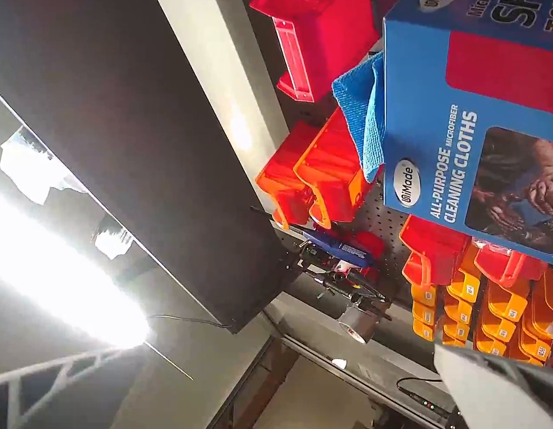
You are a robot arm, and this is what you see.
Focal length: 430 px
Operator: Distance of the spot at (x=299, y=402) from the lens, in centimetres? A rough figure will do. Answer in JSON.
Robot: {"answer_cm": 564}
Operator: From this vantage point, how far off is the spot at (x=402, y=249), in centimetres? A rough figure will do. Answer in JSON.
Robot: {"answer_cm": 88}
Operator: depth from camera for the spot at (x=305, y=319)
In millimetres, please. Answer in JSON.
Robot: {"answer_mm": 1970}
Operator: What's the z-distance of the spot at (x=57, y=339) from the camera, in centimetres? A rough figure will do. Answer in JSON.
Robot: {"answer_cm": 218}
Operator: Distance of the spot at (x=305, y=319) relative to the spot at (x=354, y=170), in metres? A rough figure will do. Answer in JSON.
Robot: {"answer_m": 1.51}
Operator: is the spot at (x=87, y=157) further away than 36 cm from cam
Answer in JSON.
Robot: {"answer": true}
